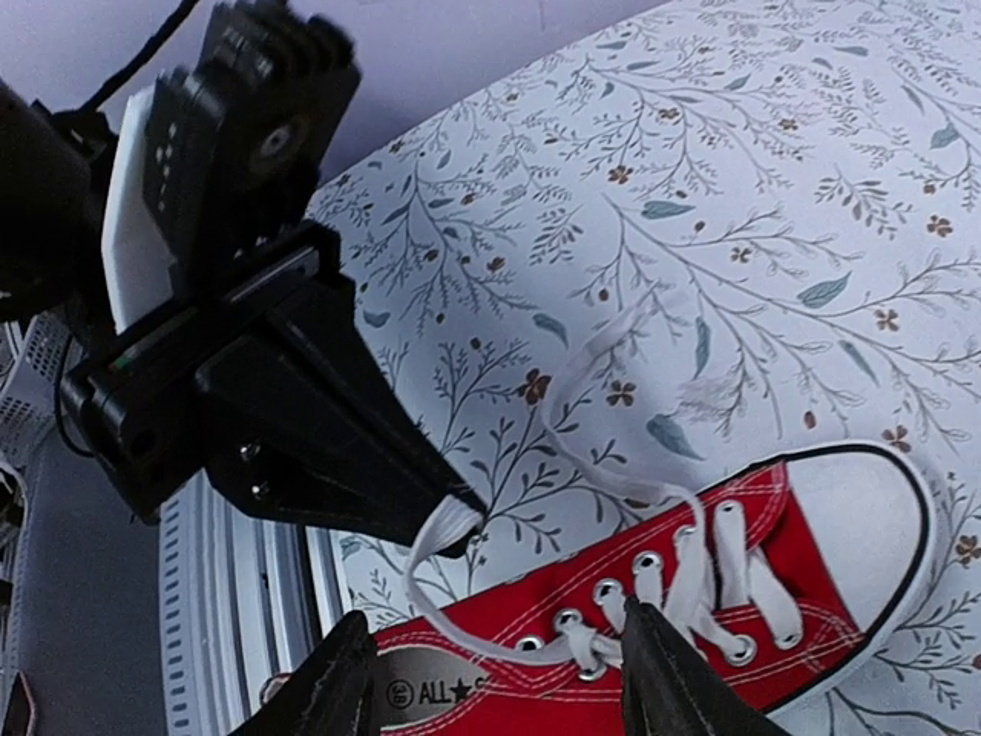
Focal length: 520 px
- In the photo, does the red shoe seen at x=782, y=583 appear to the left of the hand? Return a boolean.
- false
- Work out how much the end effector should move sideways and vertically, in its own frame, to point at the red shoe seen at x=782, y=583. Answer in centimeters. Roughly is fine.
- 9cm right, then 4cm down
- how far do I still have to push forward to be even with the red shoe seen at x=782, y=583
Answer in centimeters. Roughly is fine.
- 4cm
